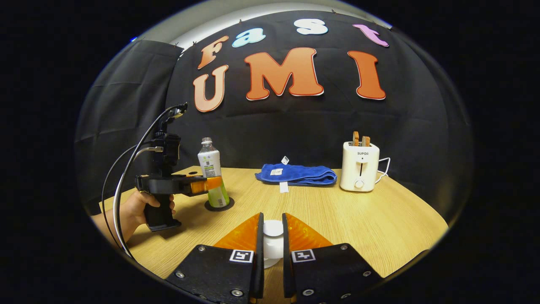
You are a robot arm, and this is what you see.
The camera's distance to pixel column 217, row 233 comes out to 21 centimeters.
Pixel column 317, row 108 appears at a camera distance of 50 centimeters.
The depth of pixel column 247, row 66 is 54 centimeters.
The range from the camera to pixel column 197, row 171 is 69 centimeters.
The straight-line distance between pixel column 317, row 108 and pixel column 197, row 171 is 72 centimeters.
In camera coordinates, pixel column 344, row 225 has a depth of 21 centimeters.
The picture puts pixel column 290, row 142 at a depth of 58 centimeters.
